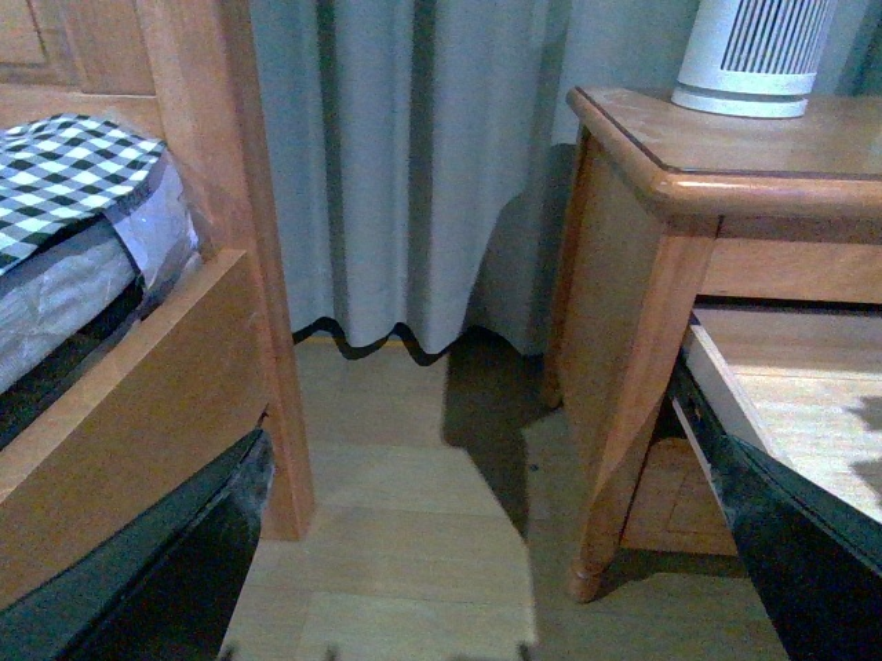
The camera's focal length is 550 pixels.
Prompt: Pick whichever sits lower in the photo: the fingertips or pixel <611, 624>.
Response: Pixel <611, 624>.

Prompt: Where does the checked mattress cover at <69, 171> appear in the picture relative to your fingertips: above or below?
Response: Above.

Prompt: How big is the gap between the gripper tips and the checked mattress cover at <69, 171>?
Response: 37.7 centimetres.

